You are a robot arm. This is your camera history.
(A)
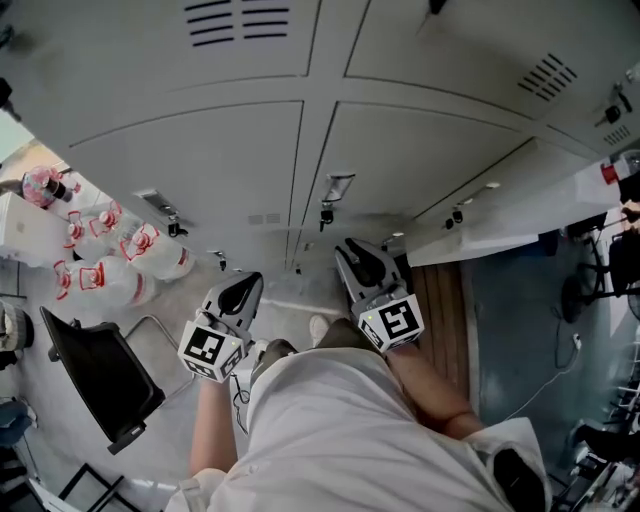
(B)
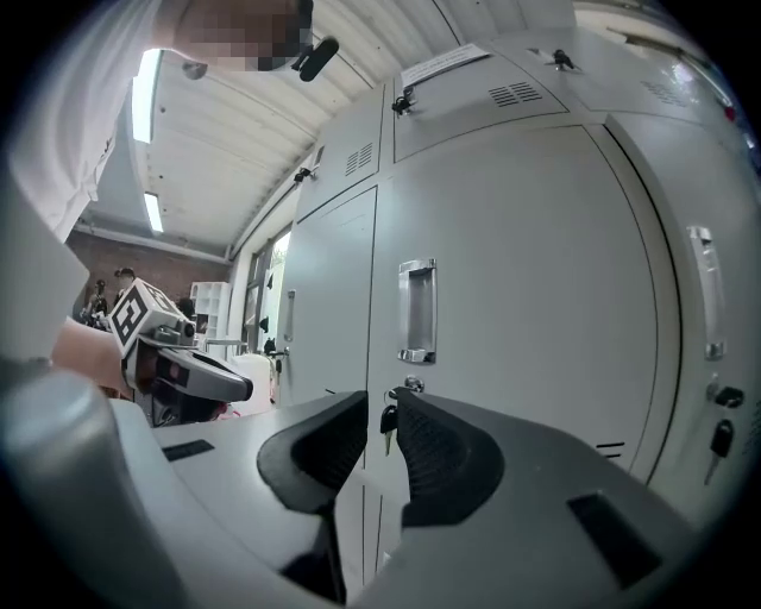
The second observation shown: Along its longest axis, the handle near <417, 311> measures 110mm.
